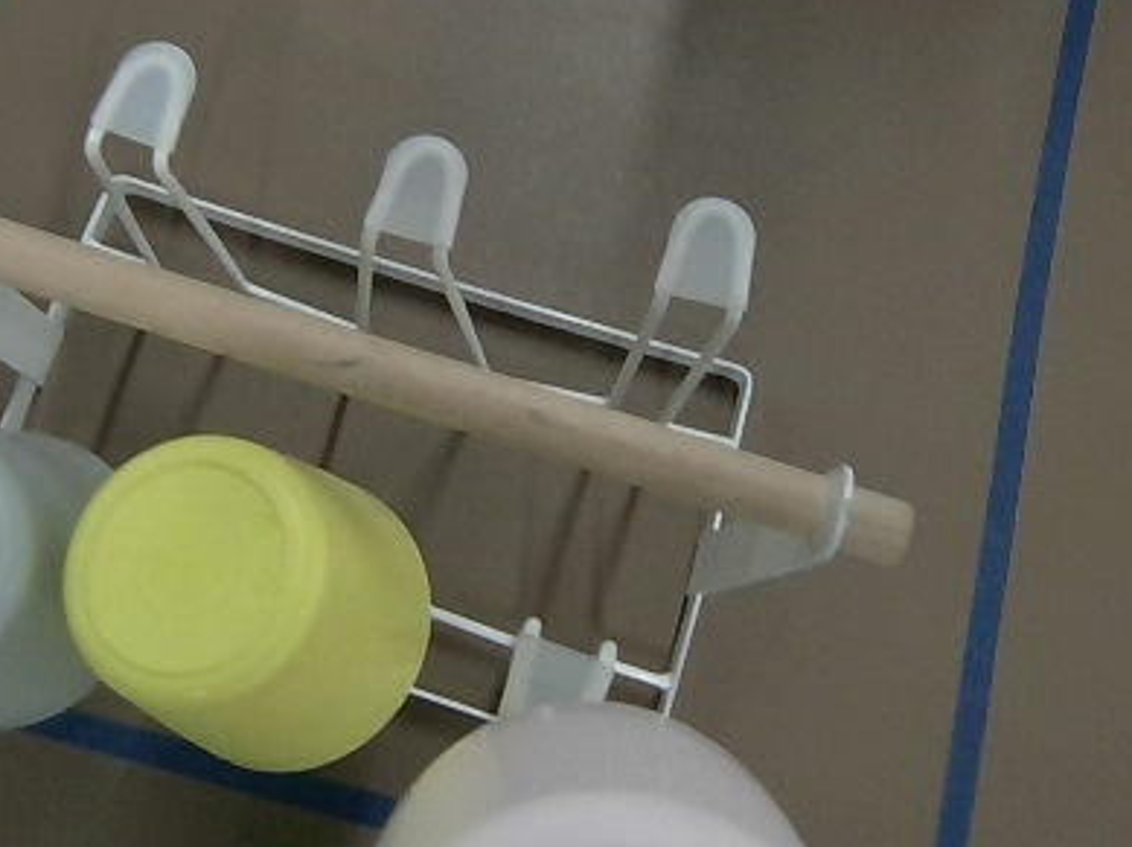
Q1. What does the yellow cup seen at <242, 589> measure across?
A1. 61 millimeters

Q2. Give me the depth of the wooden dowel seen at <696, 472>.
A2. 272 millimeters

